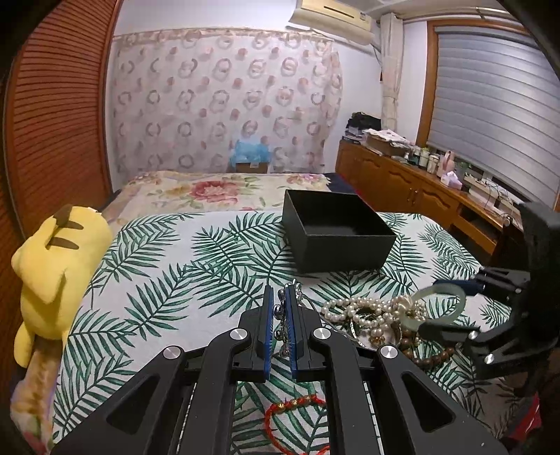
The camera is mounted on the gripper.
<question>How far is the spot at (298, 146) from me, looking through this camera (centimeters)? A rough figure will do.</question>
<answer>207 cm</answer>
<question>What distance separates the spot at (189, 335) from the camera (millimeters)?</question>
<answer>172 mm</answer>
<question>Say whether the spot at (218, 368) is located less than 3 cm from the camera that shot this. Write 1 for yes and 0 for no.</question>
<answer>0</answer>
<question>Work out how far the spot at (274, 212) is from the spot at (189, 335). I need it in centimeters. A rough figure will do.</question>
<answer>25 cm</answer>
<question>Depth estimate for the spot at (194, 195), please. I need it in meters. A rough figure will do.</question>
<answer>1.06 m</answer>
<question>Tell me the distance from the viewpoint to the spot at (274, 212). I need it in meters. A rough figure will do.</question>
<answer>0.37 m</answer>
